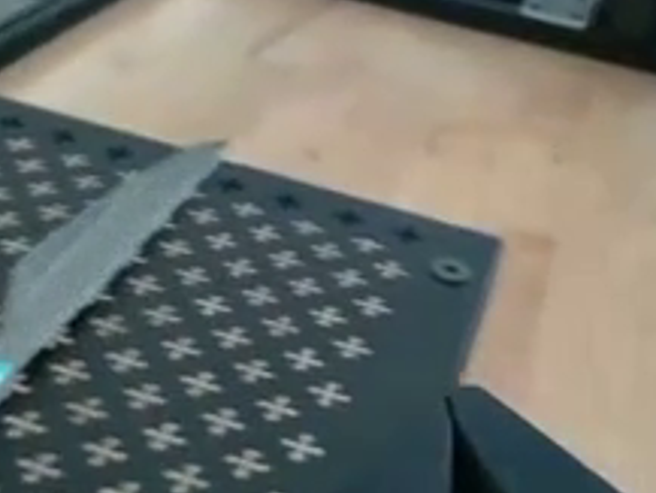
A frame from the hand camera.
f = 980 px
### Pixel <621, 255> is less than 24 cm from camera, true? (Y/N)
N

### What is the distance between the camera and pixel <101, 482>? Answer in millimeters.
The camera is 166 mm from pixel <101, 482>.

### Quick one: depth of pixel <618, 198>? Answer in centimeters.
57.2 cm or so.

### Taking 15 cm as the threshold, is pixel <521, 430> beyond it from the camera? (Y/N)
N

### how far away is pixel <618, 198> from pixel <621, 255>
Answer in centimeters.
That's roughly 6.3 cm.

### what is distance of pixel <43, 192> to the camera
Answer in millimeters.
Maybe 241 mm.

